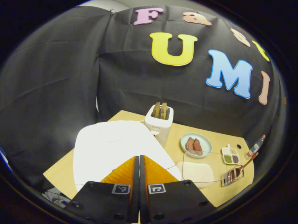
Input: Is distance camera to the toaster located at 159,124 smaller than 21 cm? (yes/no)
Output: no
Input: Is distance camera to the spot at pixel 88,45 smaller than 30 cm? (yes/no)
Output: no
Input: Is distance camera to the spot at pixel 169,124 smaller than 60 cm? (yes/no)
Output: yes
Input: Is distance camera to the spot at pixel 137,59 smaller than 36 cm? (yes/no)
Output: no
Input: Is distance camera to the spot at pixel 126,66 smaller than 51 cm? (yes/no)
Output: no
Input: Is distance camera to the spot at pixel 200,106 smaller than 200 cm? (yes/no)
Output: yes
